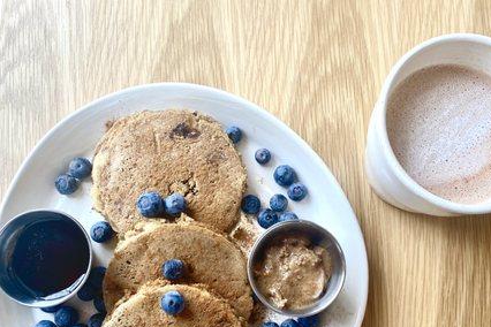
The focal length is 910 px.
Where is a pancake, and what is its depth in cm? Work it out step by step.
Location: (167, 167)
Endpoints: (93, 162), (244, 173)
Size in the image = √((244 − 93)² + (173 − 162)²) = 151 px
Real size ≈ 9.4 cm
Depth = focal length × real size / size in the image = 910 × 9.4 / 151 = 56.6 cm
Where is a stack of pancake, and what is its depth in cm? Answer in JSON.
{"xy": [136, 284], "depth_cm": 55.2}
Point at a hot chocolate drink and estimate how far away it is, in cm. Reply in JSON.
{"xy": [455, 132], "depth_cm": 53.5}
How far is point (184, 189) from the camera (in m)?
0.563
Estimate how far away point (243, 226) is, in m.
0.575
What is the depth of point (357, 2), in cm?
59.6
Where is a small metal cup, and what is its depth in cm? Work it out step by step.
Location: (7, 253)
Endpoints: (19, 214), (42, 308)
Size in the image = √((42 − 19)² + (308 − 214)²) = 97 px
Real size ≈ 5.7 cm
Depth = focal length × real size / size in the image = 910 × 5.7 / 97 = 53.5 cm
